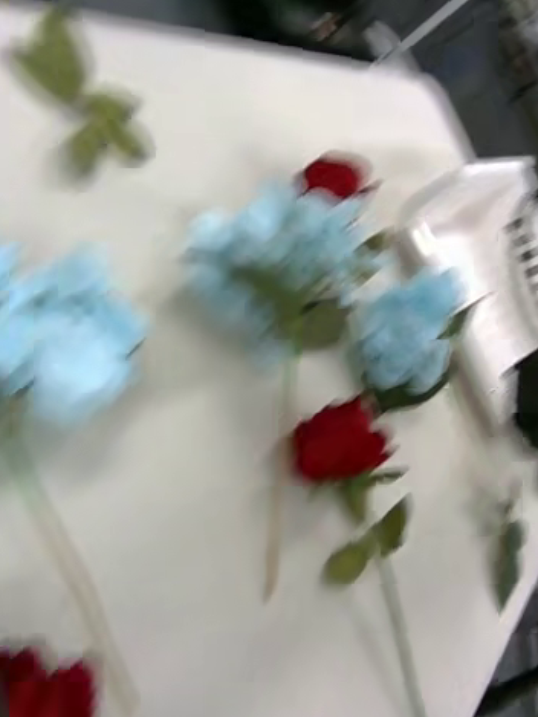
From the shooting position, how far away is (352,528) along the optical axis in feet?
1.731

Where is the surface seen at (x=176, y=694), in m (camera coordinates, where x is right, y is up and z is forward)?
(-0.058, -0.210, 0.362)

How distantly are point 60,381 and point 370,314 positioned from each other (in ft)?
1.355

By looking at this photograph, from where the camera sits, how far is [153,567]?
38.3 centimetres

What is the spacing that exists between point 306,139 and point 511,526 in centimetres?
52.5

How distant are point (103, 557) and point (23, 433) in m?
0.089

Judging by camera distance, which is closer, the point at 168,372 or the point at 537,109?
the point at 168,372

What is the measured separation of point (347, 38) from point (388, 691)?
235.5cm

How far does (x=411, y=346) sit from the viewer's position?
1.947 ft

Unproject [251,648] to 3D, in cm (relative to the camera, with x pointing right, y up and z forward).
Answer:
(-1.2, -20.5, 41.1)

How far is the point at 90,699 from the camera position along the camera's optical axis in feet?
0.904

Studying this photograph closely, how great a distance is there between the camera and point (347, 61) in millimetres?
2360

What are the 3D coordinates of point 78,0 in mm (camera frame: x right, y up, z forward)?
(-511, 962, 1652)

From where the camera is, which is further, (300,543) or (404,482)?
(404,482)

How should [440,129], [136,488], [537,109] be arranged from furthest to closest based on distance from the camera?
[537,109]
[440,129]
[136,488]

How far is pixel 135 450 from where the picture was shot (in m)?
0.405

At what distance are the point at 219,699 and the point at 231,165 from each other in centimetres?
46.0

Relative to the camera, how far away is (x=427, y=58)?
10.573 feet

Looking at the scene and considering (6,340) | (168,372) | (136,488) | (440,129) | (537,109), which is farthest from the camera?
(537,109)

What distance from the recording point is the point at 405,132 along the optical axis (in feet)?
3.023

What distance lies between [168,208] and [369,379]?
0.857ft

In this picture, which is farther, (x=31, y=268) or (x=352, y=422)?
(x=352, y=422)

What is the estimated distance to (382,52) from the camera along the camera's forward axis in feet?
8.791
